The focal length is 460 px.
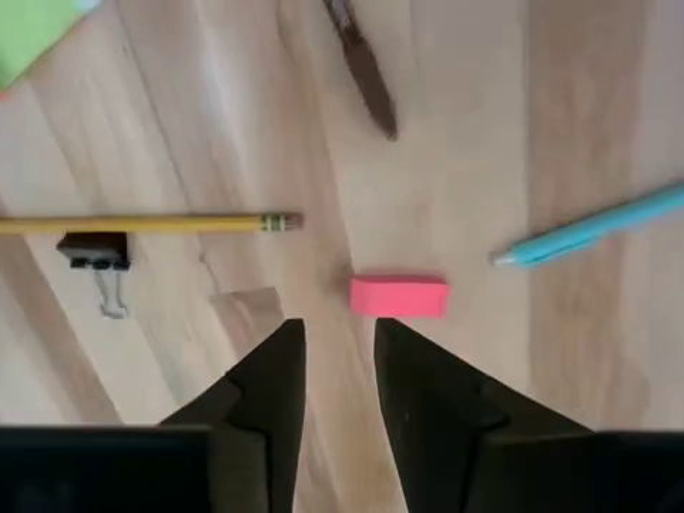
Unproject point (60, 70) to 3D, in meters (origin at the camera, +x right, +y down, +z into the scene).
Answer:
(-0.129, -0.086, 0.201)

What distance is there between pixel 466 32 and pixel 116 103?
15.9 centimetres

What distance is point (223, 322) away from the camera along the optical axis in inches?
10.37

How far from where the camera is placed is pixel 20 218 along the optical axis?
23.4cm

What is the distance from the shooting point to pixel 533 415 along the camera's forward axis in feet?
0.212

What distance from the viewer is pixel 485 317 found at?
25.9 centimetres

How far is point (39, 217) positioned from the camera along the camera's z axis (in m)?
0.234

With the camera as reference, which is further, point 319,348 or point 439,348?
point 319,348

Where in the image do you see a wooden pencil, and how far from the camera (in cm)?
(127, 223), 23.1 cm

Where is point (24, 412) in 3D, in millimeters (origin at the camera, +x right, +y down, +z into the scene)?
(-222, 110, 301)

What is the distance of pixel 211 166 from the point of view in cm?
22.1

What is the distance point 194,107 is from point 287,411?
17.6 cm

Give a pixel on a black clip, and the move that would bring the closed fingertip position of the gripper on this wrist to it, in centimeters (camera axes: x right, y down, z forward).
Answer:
(97, 255), offset (-13.1, -2.1, 12.6)

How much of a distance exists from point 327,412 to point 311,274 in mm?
102

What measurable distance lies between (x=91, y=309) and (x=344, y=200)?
16.3 cm

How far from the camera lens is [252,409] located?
63 millimetres

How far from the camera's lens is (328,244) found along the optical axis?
24.0cm

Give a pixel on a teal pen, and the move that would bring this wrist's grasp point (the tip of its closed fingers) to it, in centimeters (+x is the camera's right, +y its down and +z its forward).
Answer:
(626, 214), offset (13.3, -4.0, 11.8)

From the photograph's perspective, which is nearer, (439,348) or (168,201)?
(439,348)

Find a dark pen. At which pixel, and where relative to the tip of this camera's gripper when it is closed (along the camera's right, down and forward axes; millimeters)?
(362, 64), offset (8, -103, 91)

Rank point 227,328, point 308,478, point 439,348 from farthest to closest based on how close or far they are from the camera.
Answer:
1. point 308,478
2. point 227,328
3. point 439,348

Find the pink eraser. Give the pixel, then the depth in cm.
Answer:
(399, 297), 24.8 cm
